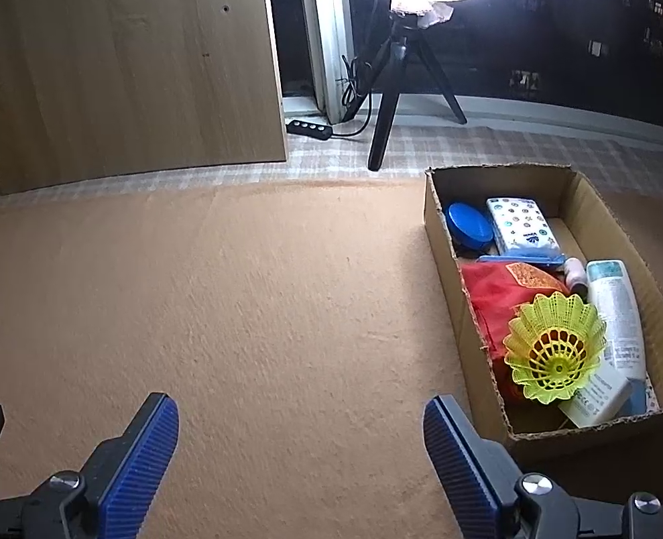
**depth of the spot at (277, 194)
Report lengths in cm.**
45.9 centimeters.

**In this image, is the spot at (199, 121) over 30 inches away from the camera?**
No.

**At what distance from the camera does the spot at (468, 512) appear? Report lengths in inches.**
3.0 inches.

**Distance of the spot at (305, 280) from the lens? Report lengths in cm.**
36.6 centimeters.

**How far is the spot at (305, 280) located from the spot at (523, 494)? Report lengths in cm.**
30.7 centimeters.

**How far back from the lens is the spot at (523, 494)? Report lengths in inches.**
2.7 inches.

